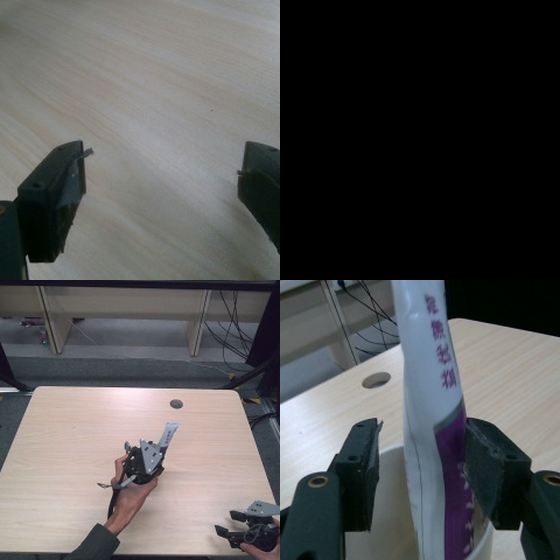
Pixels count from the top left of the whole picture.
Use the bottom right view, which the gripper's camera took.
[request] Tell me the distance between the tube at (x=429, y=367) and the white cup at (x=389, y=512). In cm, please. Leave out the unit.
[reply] 10.2
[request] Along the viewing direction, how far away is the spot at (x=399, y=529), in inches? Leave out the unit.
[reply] 6.8
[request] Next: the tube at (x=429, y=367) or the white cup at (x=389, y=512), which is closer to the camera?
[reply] tube
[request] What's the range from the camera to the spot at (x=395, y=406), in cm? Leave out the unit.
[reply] 34.9
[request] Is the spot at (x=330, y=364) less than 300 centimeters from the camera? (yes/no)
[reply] Yes
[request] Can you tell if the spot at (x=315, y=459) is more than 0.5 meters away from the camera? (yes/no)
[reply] No
